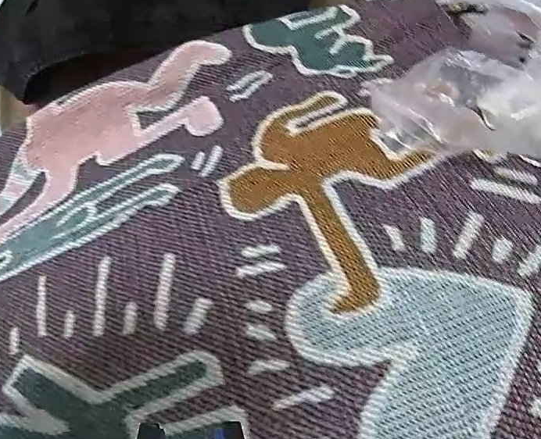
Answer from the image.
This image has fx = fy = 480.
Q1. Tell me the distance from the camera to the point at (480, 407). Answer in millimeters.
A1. 168 millimeters

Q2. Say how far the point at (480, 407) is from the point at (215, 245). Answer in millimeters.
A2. 167 millimeters

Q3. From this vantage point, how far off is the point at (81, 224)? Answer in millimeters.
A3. 328 millimeters

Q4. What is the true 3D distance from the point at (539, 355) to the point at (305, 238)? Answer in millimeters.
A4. 134 millimeters

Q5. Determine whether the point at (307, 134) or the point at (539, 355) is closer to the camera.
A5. the point at (539, 355)

